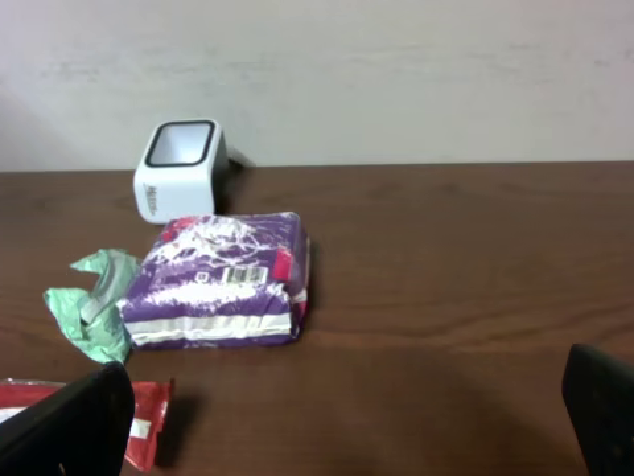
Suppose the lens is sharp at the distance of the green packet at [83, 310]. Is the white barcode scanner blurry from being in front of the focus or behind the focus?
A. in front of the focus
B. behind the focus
B
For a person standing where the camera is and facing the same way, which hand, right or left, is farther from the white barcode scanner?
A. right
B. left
A
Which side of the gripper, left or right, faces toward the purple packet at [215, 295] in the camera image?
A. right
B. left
B
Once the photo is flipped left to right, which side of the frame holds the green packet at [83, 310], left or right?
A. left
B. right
B
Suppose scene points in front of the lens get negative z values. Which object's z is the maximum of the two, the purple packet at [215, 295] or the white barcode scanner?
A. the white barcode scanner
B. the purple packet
B
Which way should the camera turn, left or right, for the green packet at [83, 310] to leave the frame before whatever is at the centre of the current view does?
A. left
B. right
B
